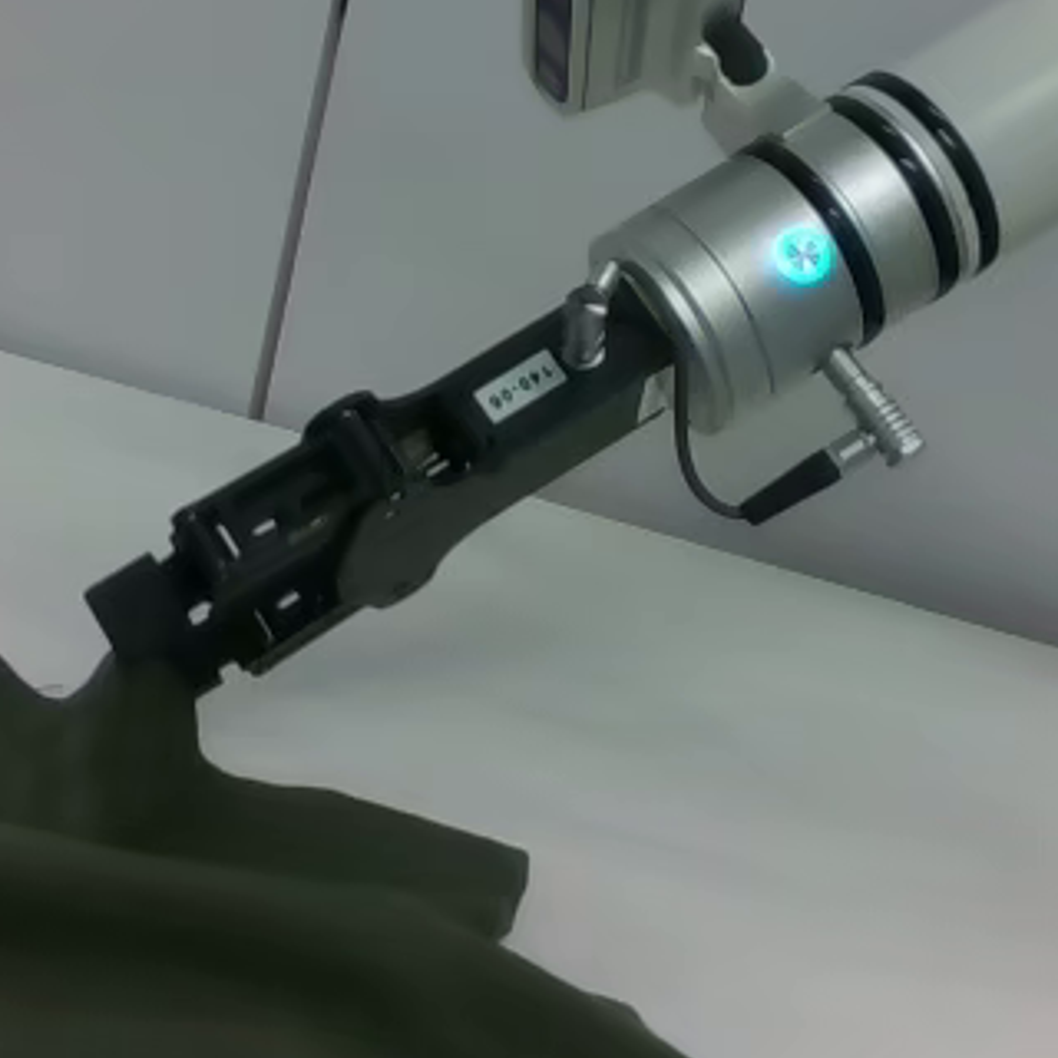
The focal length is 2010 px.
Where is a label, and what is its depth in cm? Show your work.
Pixel: (530, 375)
Edges: (484, 406), (557, 366)
Size in the image = √((557 - 484)² + (406 - 366)²) = 83 px
True size ≈ 2.1 cm
Distance = focal length × true size / size in the image = 2010 × 2.1 / 83 = 50.9 cm
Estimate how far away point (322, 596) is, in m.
0.514
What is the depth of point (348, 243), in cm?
77.4
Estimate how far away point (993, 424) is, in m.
0.732
